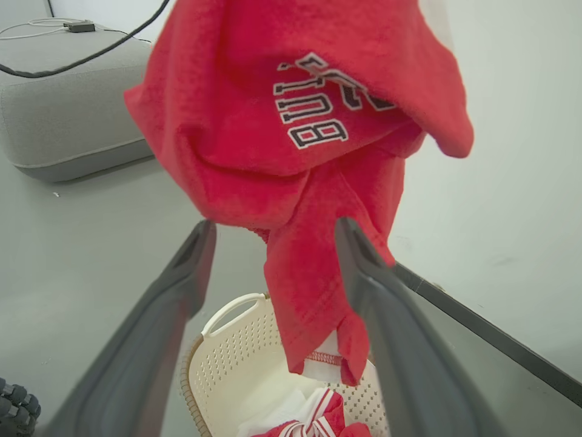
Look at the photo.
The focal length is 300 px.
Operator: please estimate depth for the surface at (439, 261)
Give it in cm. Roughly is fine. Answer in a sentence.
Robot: Along the camera's viewing axis, the surface at (439, 261) is 66 centimetres out.
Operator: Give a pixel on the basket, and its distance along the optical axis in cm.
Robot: (234, 365), 47 centimetres
